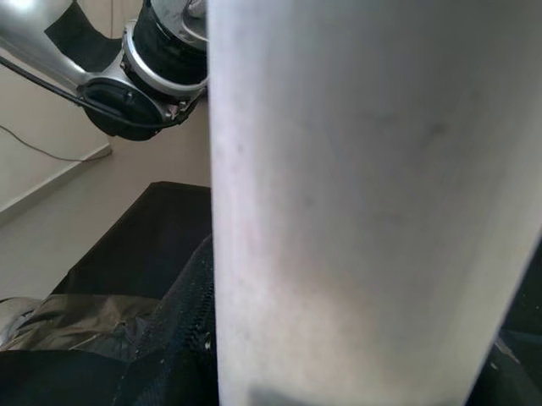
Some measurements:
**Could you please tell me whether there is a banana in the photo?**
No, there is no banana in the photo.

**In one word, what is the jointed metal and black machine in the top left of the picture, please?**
Robot

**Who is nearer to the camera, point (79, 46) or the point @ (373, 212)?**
The point @ (373, 212).

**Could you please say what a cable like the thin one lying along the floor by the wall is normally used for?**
Carrying power or data

